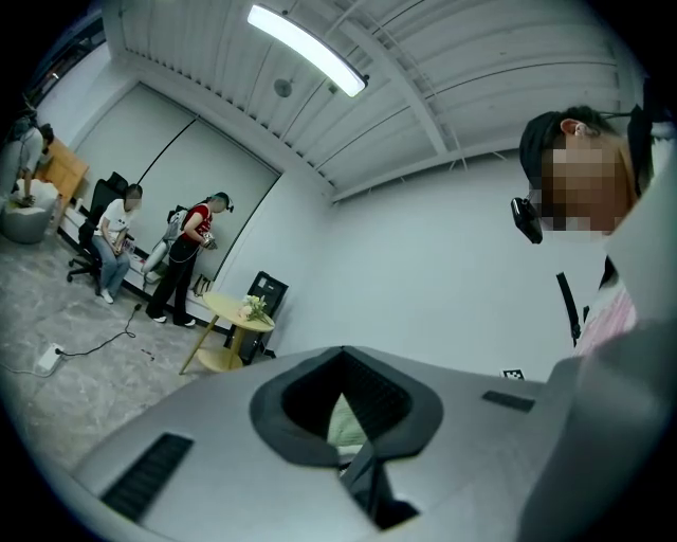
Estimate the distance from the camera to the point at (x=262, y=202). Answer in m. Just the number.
1.81
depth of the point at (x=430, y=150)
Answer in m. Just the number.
1.19
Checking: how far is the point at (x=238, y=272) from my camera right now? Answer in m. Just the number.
1.70
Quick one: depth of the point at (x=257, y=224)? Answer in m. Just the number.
1.80
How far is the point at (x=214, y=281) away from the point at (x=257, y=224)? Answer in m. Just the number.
0.85
